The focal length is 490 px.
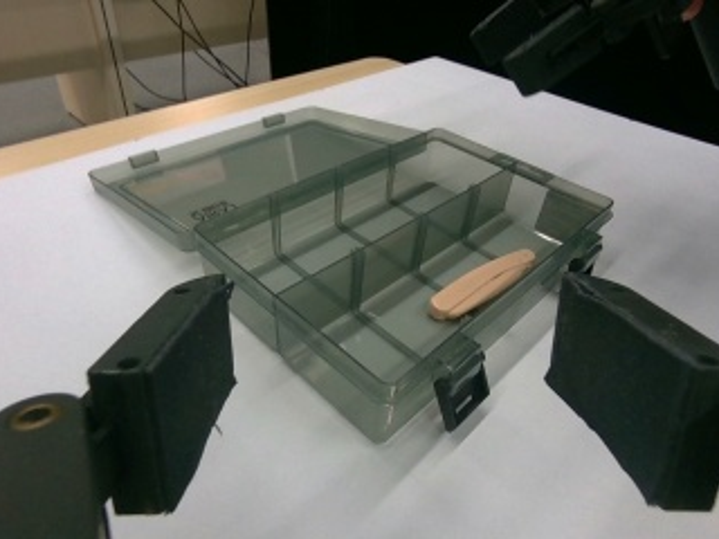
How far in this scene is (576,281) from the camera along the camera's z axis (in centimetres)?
9.6

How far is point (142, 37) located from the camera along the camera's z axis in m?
1.520

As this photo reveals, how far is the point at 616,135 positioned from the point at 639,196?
11.4 cm

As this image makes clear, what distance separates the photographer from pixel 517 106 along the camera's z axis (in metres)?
0.503

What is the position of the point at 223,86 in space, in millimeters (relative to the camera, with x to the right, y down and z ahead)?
(-602, -811, 2148)

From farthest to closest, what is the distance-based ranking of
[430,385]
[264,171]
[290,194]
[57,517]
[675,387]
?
[264,171], [290,194], [430,385], [675,387], [57,517]

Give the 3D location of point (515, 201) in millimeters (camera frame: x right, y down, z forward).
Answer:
(103, -45, 323)

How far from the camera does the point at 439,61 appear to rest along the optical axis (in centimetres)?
60.2

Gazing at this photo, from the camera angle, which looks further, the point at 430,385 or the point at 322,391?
the point at 322,391

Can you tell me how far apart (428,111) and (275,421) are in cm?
36.7

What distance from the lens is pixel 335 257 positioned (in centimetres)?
29.0

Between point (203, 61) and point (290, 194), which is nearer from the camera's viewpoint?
point (290, 194)

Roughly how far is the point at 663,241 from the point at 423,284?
18.2cm

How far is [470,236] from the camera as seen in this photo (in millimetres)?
313

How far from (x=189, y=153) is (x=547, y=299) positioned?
10.80 inches

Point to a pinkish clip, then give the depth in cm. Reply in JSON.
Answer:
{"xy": [481, 281], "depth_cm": 26.7}

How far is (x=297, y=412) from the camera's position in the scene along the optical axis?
0.208 m

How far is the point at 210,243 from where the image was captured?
22.9 centimetres
